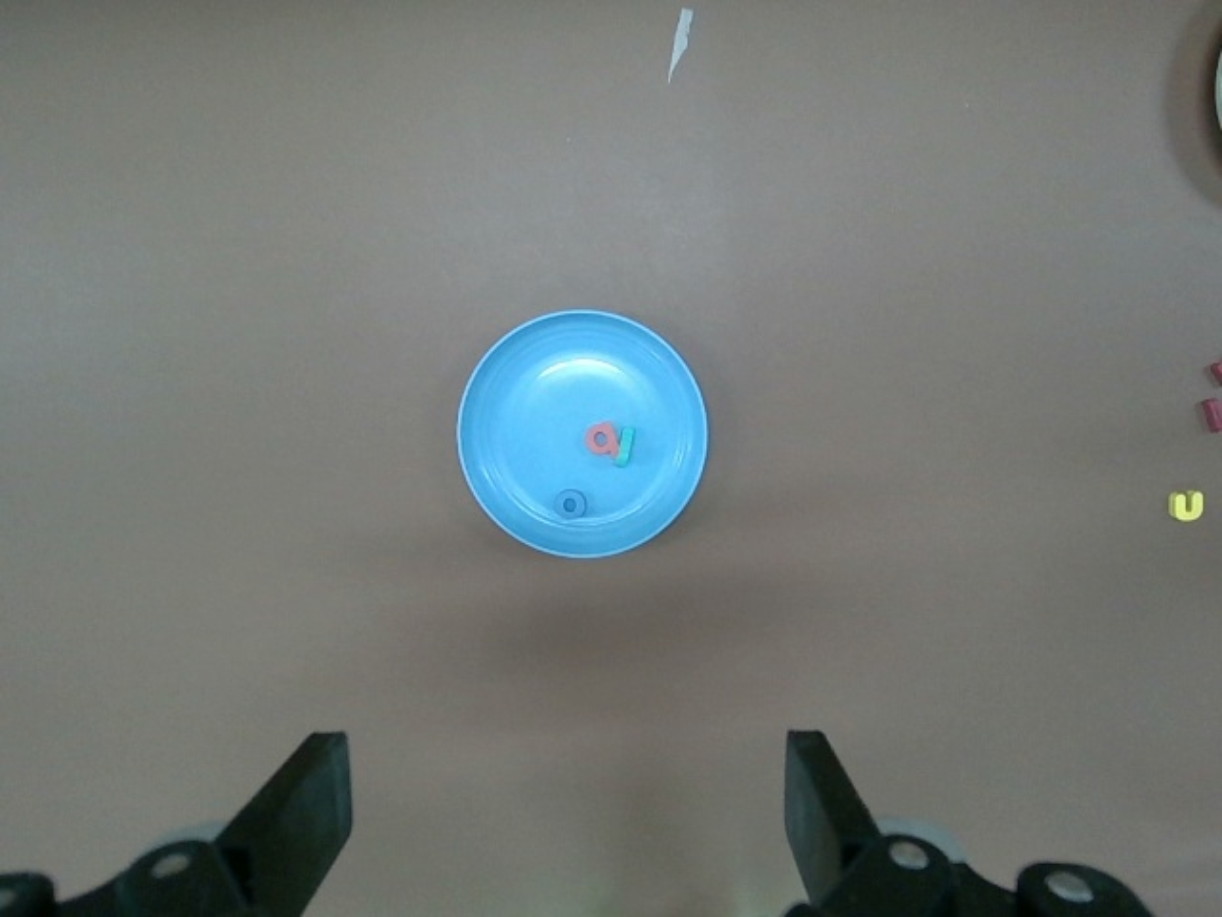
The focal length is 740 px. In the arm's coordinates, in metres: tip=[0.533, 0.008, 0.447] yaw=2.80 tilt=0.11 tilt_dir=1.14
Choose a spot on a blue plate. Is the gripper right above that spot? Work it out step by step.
Blue plate: pixel (583, 421)
Where the gripper would land: (609, 437)
Error right in the picture ≈ -0.021 m
Error up in the picture ≈ 0.014 m
Picture right, in the arm's axes = (cos(yaw), sin(yaw)) = (cos(2.80), sin(2.80)) = (-0.942, 0.335)
Picture up, in the arm's axes = (-sin(yaw), cos(yaw)) = (-0.335, -0.942)
Move = error right × picture right + error up × picture up = -0.021 × (-0.942, 0.335) + 0.014 × (-0.335, -0.942) = (0.015, -0.020) m
New position = tip + move = (0.533, 0.008) + (0.015, -0.020) = (0.548, -0.012) m
Distance to move = √(0.015² + (-0.020)²) = 0.025 m
Lined up (within 0.02 m)? 0.025 ≥ 0.02, so no
